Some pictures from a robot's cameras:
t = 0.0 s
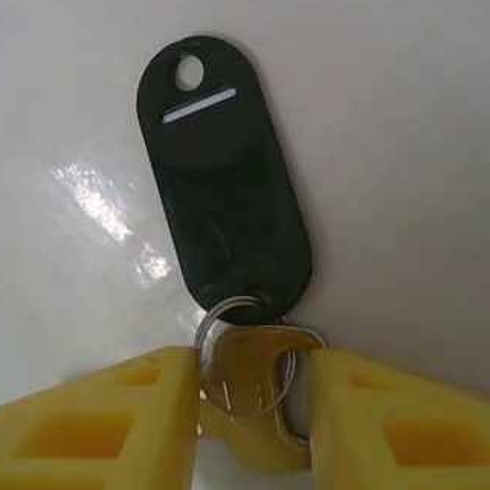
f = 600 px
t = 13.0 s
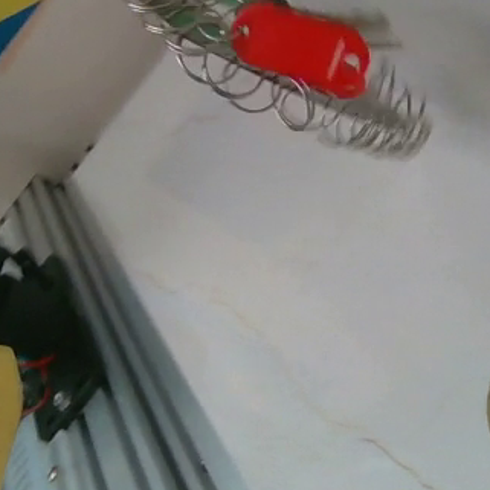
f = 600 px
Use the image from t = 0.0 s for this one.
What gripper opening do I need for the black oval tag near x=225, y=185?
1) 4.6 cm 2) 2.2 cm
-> 2
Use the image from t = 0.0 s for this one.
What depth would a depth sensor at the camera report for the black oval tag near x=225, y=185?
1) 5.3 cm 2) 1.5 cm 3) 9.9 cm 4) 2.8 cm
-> 3
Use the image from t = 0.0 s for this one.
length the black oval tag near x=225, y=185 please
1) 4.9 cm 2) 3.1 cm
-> 1
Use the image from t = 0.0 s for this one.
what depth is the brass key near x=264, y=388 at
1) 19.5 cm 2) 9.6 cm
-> 2
